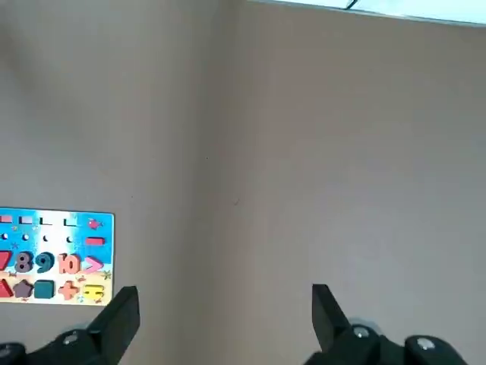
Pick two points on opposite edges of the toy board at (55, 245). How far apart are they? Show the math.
Physical span: about 17.9 cm
Edges: (54, 304), (57, 211)
Apparent span = sqrt((57 - 54)^2 + (304 - 211)^2) = 93 px
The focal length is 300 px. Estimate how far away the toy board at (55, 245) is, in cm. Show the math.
Distance from the camera = focal length * physical span / apparent span = 300 * 17.9 / 93 = 57.7 cm
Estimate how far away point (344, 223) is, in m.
0.568
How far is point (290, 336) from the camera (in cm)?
57.4
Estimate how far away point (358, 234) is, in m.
0.569
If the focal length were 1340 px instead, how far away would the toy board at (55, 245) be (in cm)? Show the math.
Distance from the camera = focal length * physical span / apparent span = 1340 * 17.9 / 93 = 257.9 cm
